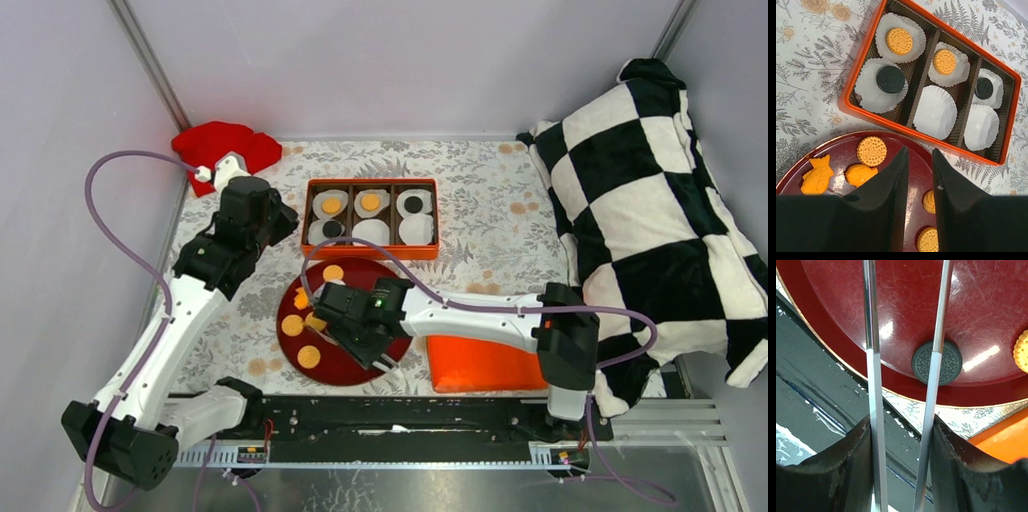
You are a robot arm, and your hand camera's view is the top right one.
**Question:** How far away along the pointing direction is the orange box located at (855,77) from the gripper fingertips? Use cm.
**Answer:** Approx. 17.6 centimeters.

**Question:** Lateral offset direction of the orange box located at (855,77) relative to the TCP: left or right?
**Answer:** The orange box located at (855,77)? left.

